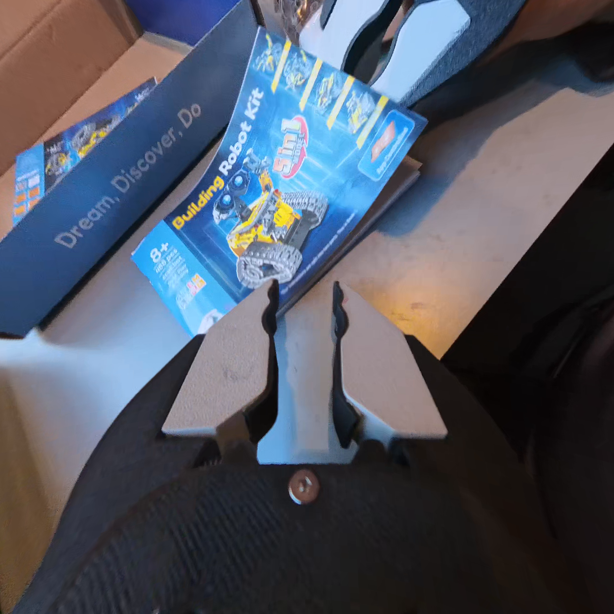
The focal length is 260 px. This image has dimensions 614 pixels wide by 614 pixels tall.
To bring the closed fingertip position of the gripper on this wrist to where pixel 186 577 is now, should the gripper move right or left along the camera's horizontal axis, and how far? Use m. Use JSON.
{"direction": "left", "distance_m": 0.018}

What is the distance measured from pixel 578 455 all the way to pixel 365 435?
0.567 feet

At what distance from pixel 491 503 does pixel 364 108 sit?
6.90 inches

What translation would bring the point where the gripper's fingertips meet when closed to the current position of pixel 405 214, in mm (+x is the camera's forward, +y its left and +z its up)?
(20, -66, 47)

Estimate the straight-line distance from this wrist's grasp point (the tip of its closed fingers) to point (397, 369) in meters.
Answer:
0.09

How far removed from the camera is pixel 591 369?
0.558 feet

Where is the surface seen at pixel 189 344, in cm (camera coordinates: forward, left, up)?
(8.9, 4.0, -1.3)

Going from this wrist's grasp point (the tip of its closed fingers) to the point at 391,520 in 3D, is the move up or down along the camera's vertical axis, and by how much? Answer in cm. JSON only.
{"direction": "down", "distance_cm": 5.3}

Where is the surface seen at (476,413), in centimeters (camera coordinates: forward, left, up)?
(6.8, -4.4, -2.8)

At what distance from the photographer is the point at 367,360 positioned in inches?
3.28

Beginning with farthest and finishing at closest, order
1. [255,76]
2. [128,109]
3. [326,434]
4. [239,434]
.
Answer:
1. [128,109]
2. [255,76]
3. [326,434]
4. [239,434]

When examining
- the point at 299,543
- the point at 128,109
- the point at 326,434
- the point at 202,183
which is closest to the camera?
the point at 299,543

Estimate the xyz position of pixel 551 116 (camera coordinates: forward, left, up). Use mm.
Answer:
(169, -160, 125)

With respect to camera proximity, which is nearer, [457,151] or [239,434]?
[239,434]

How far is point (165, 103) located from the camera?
18.9 cm

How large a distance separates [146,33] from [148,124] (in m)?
0.25

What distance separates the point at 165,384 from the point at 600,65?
30.4 cm

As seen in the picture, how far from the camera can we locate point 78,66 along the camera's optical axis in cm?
29.2

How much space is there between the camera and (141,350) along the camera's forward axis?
0.19m

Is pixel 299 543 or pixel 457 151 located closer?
pixel 299 543

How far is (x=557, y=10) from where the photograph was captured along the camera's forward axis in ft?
0.45

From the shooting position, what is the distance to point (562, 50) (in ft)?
0.60

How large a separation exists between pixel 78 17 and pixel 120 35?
37 mm

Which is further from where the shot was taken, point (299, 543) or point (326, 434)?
point (326, 434)

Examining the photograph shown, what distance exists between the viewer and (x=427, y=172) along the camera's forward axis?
17.8 centimetres

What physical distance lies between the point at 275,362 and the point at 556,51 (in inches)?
11.38

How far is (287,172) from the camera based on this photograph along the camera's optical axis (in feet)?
0.56
